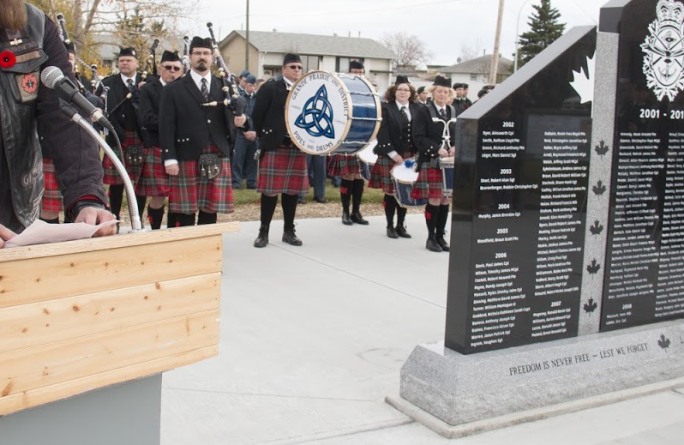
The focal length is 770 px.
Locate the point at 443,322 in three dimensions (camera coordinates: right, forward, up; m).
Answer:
(0.65, 5.05, -0.64)

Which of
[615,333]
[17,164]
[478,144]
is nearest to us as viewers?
[17,164]

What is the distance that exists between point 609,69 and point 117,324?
2.93 metres

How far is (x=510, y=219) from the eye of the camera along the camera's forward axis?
344cm

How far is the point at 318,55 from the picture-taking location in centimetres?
6842

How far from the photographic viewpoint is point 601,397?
148 inches

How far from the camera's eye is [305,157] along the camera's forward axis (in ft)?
24.1

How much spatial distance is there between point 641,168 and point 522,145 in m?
0.87

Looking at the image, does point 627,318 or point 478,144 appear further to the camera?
point 627,318

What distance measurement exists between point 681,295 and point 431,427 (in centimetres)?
175

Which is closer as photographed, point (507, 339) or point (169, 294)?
point (169, 294)

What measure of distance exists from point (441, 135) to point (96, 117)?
611 cm

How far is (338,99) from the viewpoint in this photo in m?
6.64

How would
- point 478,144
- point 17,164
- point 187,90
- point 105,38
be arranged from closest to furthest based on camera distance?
1. point 17,164
2. point 478,144
3. point 187,90
4. point 105,38

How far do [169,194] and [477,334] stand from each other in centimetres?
378

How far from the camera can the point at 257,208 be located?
31.4 ft

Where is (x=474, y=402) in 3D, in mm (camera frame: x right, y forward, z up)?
(557, 3353, -759)

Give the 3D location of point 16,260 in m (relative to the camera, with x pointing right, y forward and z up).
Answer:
(-0.60, 1.40, -0.07)

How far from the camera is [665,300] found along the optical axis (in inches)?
165

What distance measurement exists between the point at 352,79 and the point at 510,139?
371 centimetres

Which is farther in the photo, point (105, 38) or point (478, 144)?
point (105, 38)

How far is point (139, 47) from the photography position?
73.9ft

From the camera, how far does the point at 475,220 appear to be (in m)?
3.30
